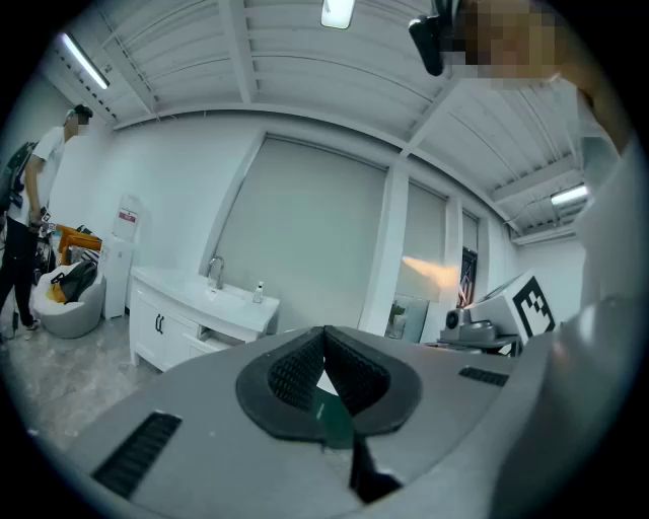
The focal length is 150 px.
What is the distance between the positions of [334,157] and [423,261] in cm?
159.5

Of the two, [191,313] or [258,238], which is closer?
[191,313]

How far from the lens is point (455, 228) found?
155.9cm

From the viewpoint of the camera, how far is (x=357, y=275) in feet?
4.79

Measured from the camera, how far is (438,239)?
1660 mm

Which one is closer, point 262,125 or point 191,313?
point 191,313

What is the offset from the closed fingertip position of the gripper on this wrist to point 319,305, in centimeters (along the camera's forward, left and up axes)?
(126.4, 2.9, -40.2)

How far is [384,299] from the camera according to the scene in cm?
130.9

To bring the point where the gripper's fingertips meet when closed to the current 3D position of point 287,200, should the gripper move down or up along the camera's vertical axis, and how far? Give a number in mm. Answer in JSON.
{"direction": "up", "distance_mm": 621}

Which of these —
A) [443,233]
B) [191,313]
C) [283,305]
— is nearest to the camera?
[191,313]

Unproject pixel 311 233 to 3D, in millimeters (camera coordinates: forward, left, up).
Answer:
(1447, 100, 221)

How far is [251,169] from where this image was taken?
145.1cm

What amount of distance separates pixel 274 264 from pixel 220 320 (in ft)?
2.42

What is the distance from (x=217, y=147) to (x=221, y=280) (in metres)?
1.45

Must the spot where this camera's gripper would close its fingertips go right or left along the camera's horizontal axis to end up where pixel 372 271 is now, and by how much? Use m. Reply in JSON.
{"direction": "right", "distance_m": 0.490}

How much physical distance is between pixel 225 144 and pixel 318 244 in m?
1.53

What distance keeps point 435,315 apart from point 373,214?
4.735ft

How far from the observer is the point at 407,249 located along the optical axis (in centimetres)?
156.9

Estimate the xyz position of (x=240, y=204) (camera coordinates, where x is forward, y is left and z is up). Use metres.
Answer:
(1.391, 0.820, 0.530)

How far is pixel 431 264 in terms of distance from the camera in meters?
1.60

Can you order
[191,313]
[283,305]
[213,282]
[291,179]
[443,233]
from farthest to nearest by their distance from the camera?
[443,233] → [291,179] → [283,305] → [213,282] → [191,313]

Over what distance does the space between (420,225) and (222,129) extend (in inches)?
104.41

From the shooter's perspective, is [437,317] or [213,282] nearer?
[213,282]

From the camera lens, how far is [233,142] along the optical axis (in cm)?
129.8

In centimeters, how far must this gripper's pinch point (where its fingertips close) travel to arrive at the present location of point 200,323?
93.5

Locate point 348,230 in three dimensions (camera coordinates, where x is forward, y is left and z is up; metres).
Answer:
(1.502, -0.261, 0.262)

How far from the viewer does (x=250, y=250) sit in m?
1.35
